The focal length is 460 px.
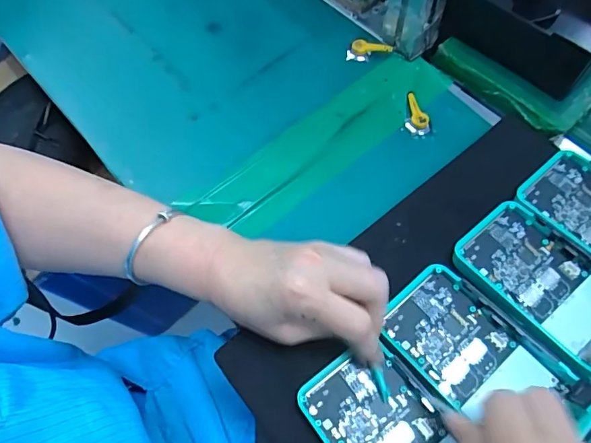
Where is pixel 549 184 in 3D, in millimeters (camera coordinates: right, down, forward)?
(215, -31, 387)

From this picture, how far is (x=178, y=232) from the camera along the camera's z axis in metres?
0.328

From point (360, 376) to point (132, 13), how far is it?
0.457 m

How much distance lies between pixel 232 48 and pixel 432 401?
393 millimetres

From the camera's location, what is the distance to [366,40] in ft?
1.600

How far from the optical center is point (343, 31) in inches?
19.59

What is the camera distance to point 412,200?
0.400 meters

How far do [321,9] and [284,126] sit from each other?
0.568 ft

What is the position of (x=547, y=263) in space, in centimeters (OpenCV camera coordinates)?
(19.7, 3.3, 35.7)

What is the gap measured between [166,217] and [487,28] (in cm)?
34.5

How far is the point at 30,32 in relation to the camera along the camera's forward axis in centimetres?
52.2

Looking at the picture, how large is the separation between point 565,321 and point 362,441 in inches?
6.88

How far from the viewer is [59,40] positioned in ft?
1.700

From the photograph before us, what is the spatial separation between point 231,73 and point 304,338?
29.4 centimetres

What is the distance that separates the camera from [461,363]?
327mm

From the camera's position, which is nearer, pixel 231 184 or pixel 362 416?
pixel 362 416

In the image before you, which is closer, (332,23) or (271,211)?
(271,211)

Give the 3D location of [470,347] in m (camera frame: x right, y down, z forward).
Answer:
(0.127, 0.092, 0.332)

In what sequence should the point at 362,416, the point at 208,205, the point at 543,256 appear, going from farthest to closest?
1. the point at 208,205
2. the point at 543,256
3. the point at 362,416

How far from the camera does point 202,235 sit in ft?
1.077

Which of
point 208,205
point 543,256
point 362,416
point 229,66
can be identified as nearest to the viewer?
point 362,416

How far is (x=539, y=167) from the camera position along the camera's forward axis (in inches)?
15.37
